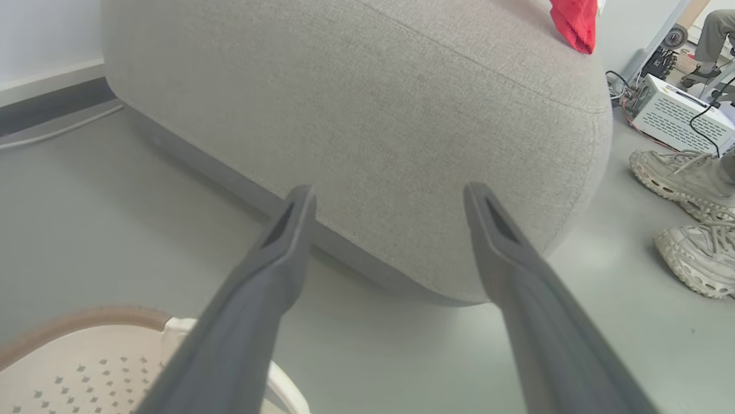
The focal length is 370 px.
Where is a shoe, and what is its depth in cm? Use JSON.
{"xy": [680, 176], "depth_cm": 91.8}
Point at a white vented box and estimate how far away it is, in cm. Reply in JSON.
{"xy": [667, 106], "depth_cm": 117.2}
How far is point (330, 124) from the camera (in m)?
0.323
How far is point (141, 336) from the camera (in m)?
0.226
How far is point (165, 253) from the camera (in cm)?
41.6
